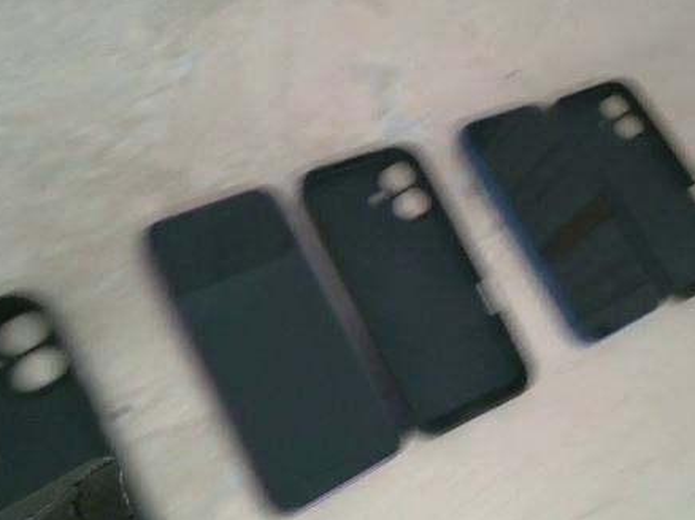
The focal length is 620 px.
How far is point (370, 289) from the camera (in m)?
0.311
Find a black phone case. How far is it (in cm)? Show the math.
Pixel: (411, 279)
Opposite edges: (350, 158), (478, 412)
Size in the image = √((478 - 350)² + (412 - 158)²) = 284 px
True size ≈ 15.0 cm
Distance = focal length · true size / size in the image = 620 · 15.0 / 284 = 32.7 cm
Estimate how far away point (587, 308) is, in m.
0.343
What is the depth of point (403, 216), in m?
0.335
